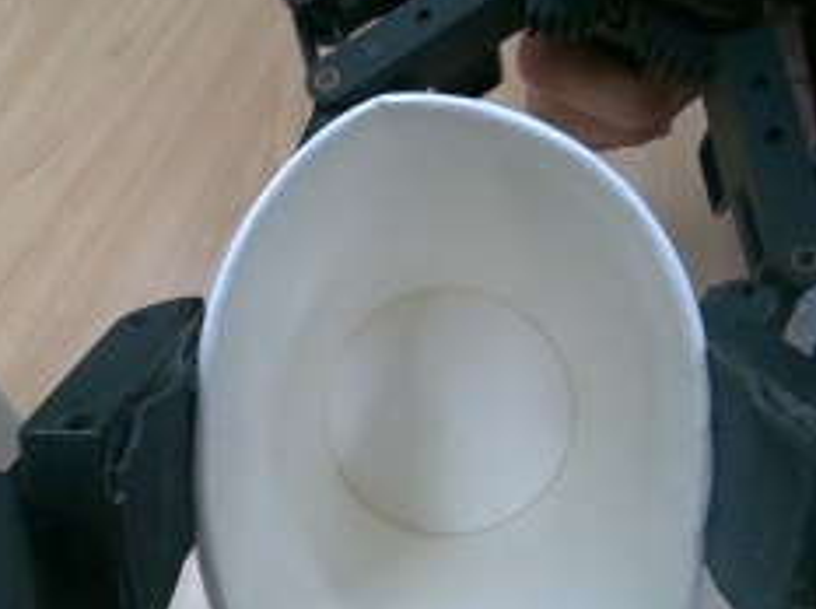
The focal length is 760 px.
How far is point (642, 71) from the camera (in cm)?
17.3
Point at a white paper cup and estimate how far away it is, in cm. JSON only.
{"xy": [453, 404], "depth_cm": 13.3}
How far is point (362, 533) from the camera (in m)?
0.129
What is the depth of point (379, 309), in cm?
12.7
